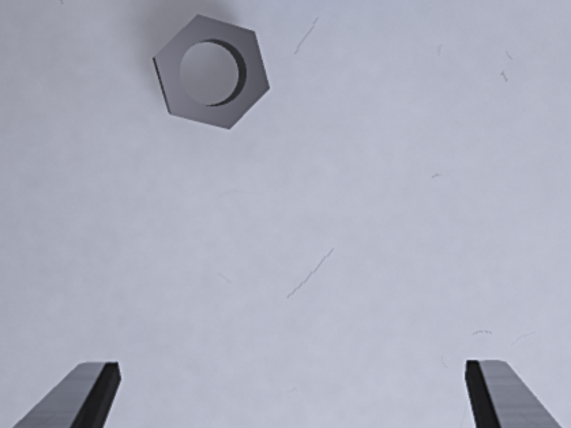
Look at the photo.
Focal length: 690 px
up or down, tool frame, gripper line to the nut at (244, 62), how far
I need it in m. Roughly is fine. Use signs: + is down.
-0.04
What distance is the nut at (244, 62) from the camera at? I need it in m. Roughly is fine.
0.17
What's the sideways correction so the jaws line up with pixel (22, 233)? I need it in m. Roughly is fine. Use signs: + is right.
-0.07
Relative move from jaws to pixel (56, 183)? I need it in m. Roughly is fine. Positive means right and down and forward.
[-0.06, -0.01, 0.05]
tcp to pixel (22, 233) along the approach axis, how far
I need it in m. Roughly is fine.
0.04
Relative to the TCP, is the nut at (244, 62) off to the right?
no
